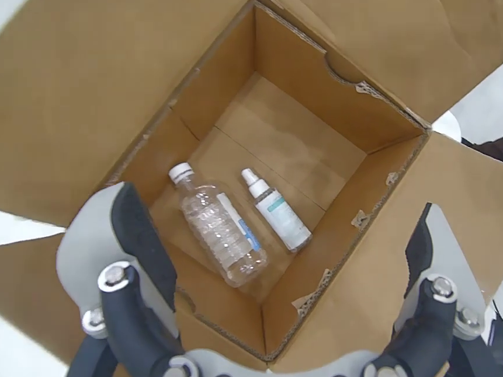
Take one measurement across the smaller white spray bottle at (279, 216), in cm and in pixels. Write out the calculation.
Physical size ≈ 13.7 cm
Edges: (244, 170), (302, 245)
Size in the image = √((302 − 244)² + (245 − 170)²) = 95 px
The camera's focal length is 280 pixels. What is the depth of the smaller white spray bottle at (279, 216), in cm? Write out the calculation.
Depth = focal length × physical size / size in the image = 280 × 13.7 / 95 = 40.4 cm
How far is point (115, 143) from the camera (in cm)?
24.8
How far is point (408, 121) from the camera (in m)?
0.306
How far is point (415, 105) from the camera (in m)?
0.296
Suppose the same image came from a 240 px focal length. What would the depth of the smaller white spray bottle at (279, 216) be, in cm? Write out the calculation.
Depth = focal length × physical size / size in the image = 240 × 13.7 / 95 = 34.6 cm
